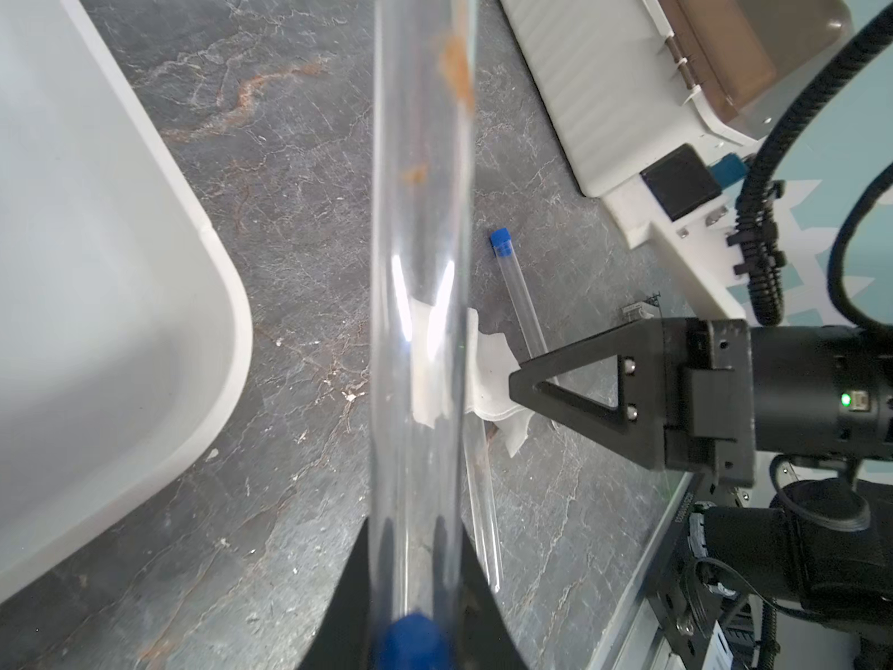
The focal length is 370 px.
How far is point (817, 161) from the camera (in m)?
0.432
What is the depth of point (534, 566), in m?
0.242
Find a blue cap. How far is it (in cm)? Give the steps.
Position in the image: (412, 645)
Edge pixels: (382, 640), (446, 640)
Apparent span = 446 - 382 = 64 px
Actual span ≈ 1.0 cm
Distance = focal length × actual span / apparent span = 370 × 1.0 / 64 = 5.8 cm
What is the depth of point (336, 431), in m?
0.199
